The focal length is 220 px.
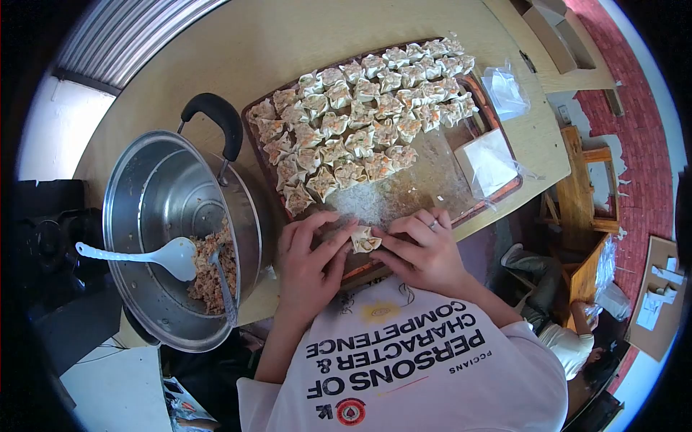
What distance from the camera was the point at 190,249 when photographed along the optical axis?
11.18 inches

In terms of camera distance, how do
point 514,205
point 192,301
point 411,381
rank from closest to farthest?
point 411,381, point 192,301, point 514,205

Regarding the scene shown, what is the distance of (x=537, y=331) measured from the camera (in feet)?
2.571

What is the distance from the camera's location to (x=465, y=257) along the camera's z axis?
141.1cm

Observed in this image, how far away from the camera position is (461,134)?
0.288 m

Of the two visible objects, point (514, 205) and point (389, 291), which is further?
point (514, 205)

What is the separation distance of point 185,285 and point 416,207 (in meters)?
0.403

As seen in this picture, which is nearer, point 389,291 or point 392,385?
point 392,385

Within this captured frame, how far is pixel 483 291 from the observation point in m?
0.285

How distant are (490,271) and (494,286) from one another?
15.4 cm

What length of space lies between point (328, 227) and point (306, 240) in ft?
0.168

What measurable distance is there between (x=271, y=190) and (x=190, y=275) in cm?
20.0

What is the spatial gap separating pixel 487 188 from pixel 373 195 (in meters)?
0.164

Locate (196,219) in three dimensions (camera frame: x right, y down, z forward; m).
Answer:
(-0.269, -0.004, 0.304)

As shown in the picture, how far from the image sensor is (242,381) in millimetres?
260

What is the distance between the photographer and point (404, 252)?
254 millimetres

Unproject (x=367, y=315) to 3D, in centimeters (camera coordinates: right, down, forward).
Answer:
(1.4, 11.4, 25.2)

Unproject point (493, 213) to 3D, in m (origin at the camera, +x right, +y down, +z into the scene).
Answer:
(0.230, -0.014, 0.319)

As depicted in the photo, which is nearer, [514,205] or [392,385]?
[392,385]

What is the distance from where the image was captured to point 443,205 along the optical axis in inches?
11.73

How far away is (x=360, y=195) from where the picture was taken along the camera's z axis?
11.49 inches

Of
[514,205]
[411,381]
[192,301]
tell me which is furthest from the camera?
[514,205]

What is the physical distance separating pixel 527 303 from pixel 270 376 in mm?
1387
